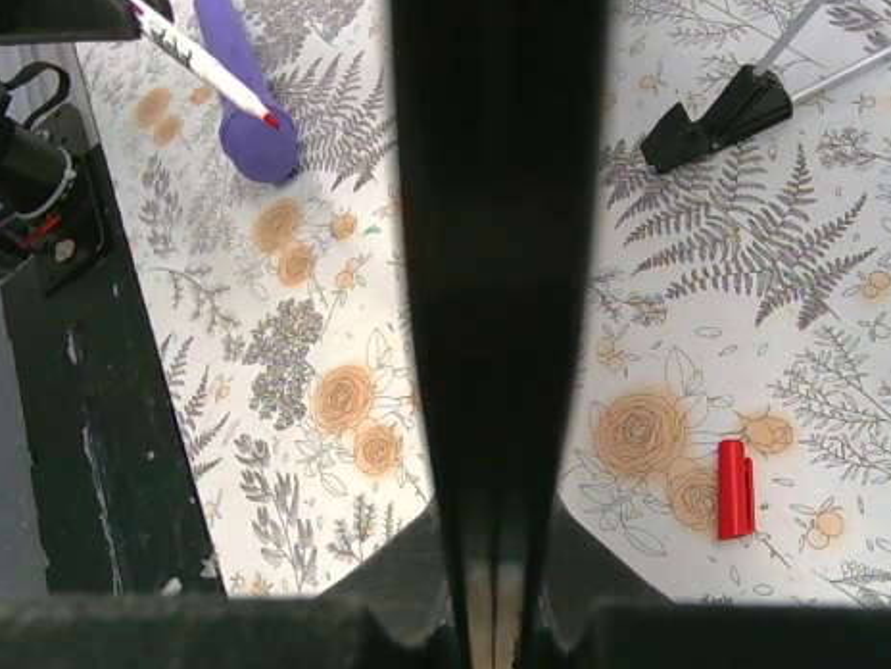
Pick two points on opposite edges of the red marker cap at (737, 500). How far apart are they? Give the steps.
Real size ≈ 4.0 cm
Endpoints: (737, 441), (737, 537)
Apparent size = 537 - 441 = 96 px
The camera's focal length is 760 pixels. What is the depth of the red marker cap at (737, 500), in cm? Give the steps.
Distance from the camera = focal length × real size / apparent size = 760 × 4.0 / 96 = 31.7 cm
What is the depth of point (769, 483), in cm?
31.6
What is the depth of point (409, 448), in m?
0.394
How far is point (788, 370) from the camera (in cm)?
32.9
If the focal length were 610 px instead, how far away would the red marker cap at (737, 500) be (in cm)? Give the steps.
Distance from the camera = focal length × real size / apparent size = 610 × 4.0 / 96 = 25.4 cm
